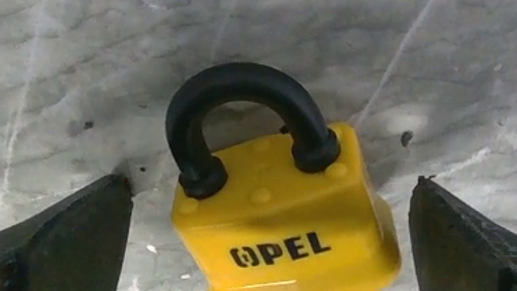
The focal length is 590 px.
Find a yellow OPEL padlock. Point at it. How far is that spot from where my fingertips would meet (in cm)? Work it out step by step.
Where the fingertips would meet: pixel (267, 186), depth ≈ 14.9 cm
Yellow OPEL padlock: pixel (283, 223), depth ≈ 13.1 cm
Forward = object depth - fingertip depth = 13.1 - 14.9 = -1.8 cm
Right of the fingertips ≈ 0.4 cm
Down from the fingertips ≈ 0.6 cm
Total distance = √(forward² + right² + down²) = √((-1.8)² + 0.4² + 0.6²) = 1.9 cm
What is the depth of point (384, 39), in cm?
13.0
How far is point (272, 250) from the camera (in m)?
0.134
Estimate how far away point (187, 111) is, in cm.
12.4
